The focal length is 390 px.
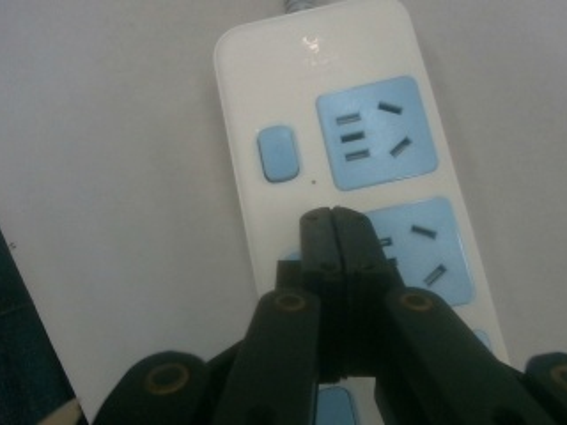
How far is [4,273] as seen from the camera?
0.675 ft

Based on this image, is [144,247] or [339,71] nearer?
[339,71]

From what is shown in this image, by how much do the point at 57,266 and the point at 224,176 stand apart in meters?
0.076

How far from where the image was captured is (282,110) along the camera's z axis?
0.127 m

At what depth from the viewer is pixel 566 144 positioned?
146mm

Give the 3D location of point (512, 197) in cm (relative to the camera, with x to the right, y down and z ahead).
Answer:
(8.9, -0.6, 14.5)

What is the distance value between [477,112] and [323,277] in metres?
0.116

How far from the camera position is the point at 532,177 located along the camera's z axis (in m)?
0.145

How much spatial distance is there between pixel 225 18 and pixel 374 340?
150mm

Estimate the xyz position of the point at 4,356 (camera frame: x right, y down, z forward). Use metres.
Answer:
(-0.136, 0.071, 0.192)

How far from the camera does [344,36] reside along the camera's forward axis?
13.0 centimetres

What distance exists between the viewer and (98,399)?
0.487 feet

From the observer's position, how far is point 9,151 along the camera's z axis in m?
0.166

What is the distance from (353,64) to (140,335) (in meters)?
0.127

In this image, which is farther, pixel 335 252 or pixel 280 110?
pixel 280 110

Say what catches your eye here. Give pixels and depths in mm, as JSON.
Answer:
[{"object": "white power strip", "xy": [339, 114], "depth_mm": 125}]

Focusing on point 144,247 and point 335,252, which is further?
point 144,247

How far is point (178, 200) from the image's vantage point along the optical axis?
0.157 meters
